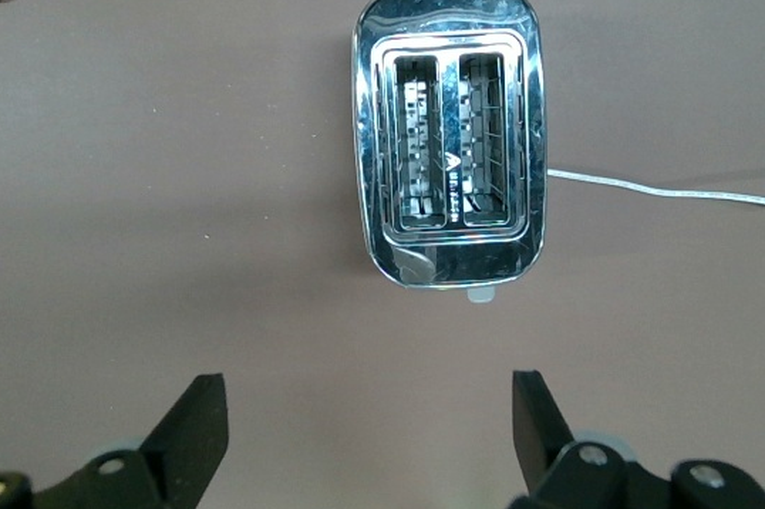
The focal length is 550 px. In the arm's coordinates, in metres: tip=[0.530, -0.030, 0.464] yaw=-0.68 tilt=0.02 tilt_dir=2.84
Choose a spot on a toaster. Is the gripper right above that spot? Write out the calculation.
Toaster: at (451, 171)
Spot straight below the gripper: (397, 215)
Error right in the image ≈ 0.044 m
Error up in the image ≈ 0.036 m
Image right, in the arm's axes = (cos(yaw), sin(yaw)) = (cos(-0.68), sin(-0.68)) = (0.778, -0.629)
Image up, in the arm's axes = (-sin(yaw), cos(yaw)) = (0.629, 0.778)
Move = error right × image right + error up × image up = 0.044 × (0.778, -0.629) + 0.036 × (0.629, 0.778) = (0.057, 0.000) m
Goal = tip + move = (0.530, -0.030) + (0.057, 0.000) = (0.587, -0.030) m
Length of the move = √(0.057² + 0.000²) = 0.057 m
Lined up (within 0.02 m)? 0.057 ≥ 0.02, so no
